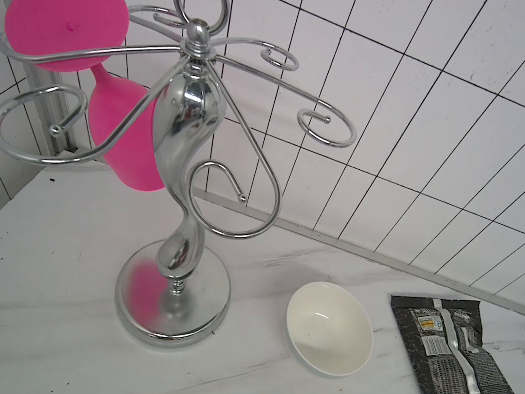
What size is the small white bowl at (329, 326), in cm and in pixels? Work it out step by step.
Real size ≈ 10.6 cm
Edges: (300, 358), (357, 300)
Apparent size = sqrt((357 - 300)^2 + (358 - 300)^2) = 81 px
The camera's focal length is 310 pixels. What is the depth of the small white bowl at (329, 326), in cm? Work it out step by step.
Distance from the camera = focal length * real size / apparent size = 310 * 10.6 / 81 = 40.6 cm
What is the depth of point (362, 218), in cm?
56.0
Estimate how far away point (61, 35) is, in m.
0.200
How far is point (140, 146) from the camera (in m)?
0.283
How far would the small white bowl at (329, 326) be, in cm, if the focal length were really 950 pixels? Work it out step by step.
Distance from the camera = focal length * real size / apparent size = 950 * 10.6 / 81 = 124.3 cm
